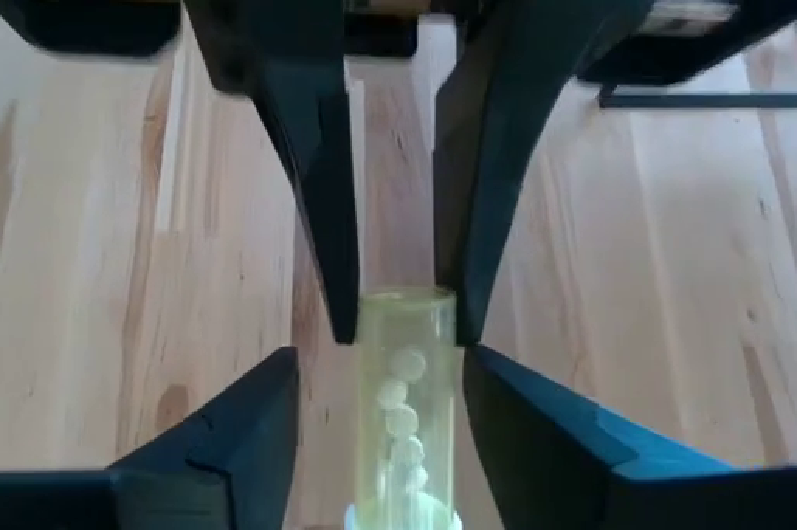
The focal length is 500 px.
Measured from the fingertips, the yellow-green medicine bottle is 3.2 cm away.
